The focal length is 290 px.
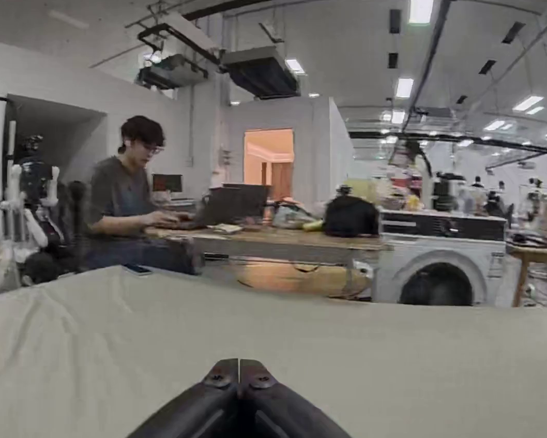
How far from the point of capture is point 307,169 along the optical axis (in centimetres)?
618.5

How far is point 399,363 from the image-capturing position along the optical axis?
508 millimetres

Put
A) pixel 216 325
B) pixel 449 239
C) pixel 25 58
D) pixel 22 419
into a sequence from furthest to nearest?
1. pixel 25 58
2. pixel 449 239
3. pixel 216 325
4. pixel 22 419

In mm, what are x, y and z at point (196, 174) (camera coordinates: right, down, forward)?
(-1640, -977, 6101)

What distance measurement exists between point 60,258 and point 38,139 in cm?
123.6

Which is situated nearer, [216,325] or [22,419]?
[22,419]

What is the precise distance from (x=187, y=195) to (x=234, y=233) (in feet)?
17.263

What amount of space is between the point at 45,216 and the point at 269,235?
249.9 cm

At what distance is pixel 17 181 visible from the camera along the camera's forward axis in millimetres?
2046

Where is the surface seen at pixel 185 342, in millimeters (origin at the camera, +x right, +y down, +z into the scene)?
(-181, 260, 562)

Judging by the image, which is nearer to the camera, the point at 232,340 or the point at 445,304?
the point at 232,340

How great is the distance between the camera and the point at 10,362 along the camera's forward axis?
0.345 m

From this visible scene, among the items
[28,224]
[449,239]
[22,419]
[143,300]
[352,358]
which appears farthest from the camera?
[28,224]

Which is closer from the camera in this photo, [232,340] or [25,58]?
[232,340]

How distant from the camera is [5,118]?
2.634 m

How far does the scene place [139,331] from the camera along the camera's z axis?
22.87 inches

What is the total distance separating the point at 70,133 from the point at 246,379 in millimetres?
6112

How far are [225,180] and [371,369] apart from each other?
6.242 m

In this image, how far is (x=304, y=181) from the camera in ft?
20.380

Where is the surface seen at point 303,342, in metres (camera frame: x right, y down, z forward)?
(0.071, 0.269, 0.610)

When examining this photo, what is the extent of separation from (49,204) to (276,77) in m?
4.555

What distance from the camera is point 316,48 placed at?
653.4cm

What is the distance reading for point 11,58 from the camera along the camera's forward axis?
8.251 feet
